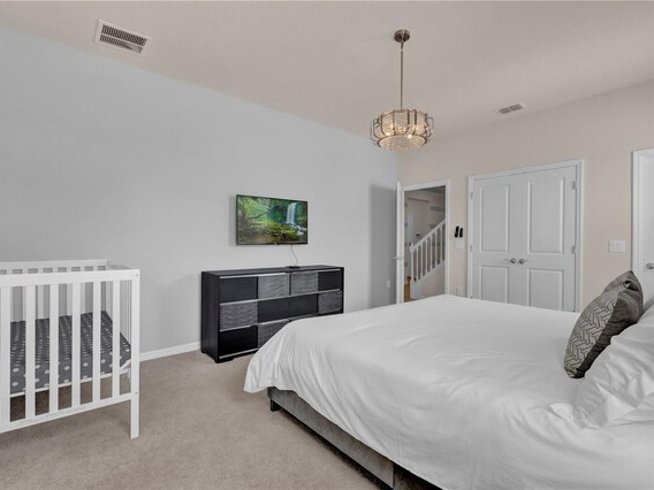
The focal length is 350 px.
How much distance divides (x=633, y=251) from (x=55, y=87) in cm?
533

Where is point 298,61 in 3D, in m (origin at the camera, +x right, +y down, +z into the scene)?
(-0.24, -1.59, 3.03)

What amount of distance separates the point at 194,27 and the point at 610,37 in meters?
3.10

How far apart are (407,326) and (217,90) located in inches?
122

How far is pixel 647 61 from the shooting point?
2.82 m

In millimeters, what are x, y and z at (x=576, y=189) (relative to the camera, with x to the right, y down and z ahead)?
(2666, -597, 3607)

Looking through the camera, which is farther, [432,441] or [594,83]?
[594,83]

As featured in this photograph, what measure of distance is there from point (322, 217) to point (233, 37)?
7.98ft

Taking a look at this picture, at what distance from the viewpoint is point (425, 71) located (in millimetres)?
3119

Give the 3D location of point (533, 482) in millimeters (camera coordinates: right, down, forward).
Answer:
(602, 691, 988)

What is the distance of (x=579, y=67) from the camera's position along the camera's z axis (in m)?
2.95

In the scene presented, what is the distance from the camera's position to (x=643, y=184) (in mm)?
3189

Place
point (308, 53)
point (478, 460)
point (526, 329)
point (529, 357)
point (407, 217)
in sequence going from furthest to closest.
point (407, 217), point (308, 53), point (526, 329), point (529, 357), point (478, 460)

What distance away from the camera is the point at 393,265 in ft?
18.7

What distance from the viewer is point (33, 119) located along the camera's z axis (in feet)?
9.37

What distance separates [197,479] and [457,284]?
3.93 m

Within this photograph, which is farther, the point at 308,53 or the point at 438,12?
the point at 308,53

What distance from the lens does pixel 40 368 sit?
70.7 inches

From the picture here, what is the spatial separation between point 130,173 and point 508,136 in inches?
164

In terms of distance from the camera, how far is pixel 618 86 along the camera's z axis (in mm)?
3268

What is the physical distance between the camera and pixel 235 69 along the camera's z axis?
322 cm

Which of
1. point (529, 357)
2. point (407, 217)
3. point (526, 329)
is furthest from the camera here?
point (407, 217)

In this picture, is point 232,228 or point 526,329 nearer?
point 526,329
